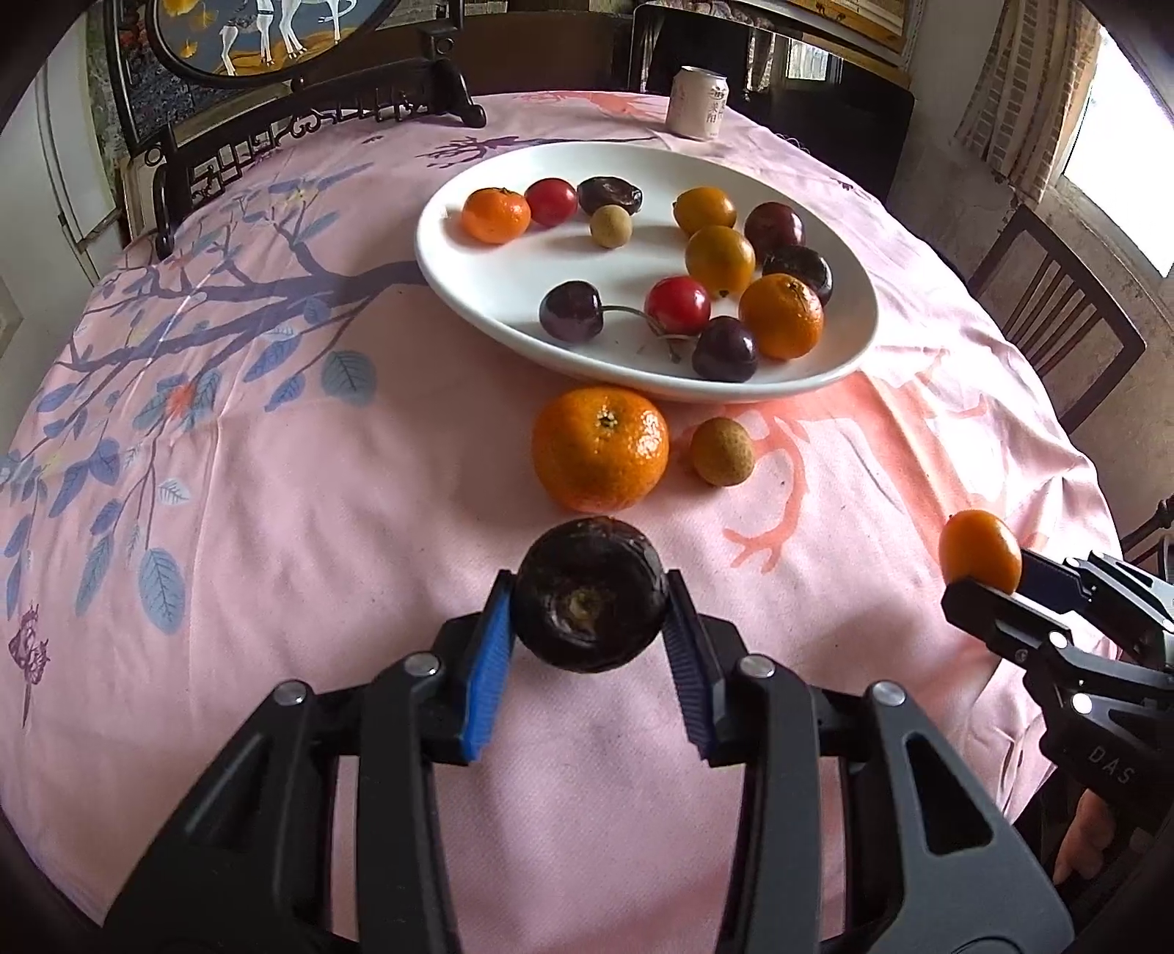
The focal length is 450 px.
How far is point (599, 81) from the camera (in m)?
0.847
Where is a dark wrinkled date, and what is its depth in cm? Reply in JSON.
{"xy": [589, 595], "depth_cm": 10.8}
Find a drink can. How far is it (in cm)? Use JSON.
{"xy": [698, 101], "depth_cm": 37.5}
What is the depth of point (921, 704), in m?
0.119
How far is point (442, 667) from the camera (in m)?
0.078
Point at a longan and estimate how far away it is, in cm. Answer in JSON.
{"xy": [723, 450], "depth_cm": 15.5}
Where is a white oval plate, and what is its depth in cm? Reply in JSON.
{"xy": [478, 287], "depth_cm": 20.2}
